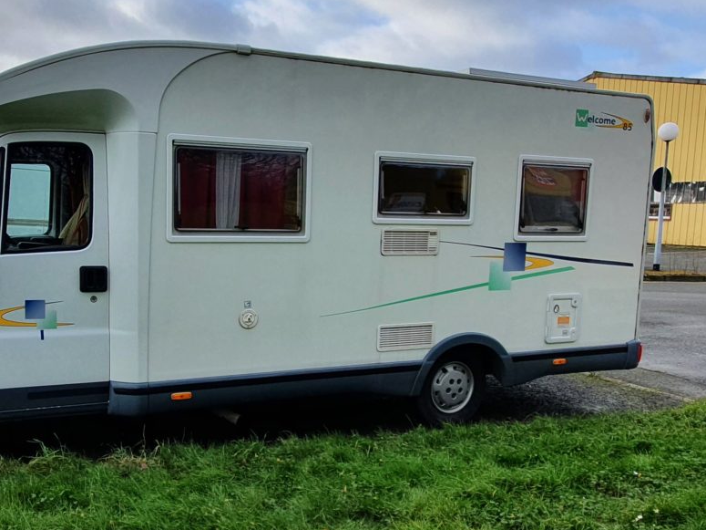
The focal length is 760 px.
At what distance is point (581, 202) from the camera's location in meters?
6.00

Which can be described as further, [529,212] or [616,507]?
[529,212]

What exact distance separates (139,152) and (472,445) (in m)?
2.68

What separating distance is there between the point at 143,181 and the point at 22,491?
1826mm

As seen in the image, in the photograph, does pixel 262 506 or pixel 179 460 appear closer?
pixel 262 506

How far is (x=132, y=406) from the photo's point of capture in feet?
14.8

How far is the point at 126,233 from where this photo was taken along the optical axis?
4.38 m

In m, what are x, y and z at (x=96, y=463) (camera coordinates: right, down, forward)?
(-1.50, 1.15, 4.24)

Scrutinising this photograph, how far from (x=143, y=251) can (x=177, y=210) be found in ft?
1.06

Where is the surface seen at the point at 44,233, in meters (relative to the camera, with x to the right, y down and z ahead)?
(-1.87, -0.19, 4.40)

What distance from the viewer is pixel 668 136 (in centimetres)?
1783

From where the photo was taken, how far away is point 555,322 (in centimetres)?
600

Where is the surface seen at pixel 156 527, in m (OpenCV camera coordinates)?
(-0.91, 1.20, 3.37)

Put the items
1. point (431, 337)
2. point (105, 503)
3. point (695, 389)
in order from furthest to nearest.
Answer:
point (695, 389) → point (431, 337) → point (105, 503)

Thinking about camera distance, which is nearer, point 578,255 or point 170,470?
point 170,470

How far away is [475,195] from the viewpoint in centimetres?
550

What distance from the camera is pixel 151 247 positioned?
441 cm

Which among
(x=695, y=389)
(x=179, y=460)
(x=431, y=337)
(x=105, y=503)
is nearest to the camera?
(x=105, y=503)

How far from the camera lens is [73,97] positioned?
4.30 metres

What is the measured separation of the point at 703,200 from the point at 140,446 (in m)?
32.5

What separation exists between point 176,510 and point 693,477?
279 cm

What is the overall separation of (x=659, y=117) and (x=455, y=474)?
3248 centimetres

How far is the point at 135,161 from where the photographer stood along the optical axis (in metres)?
4.33
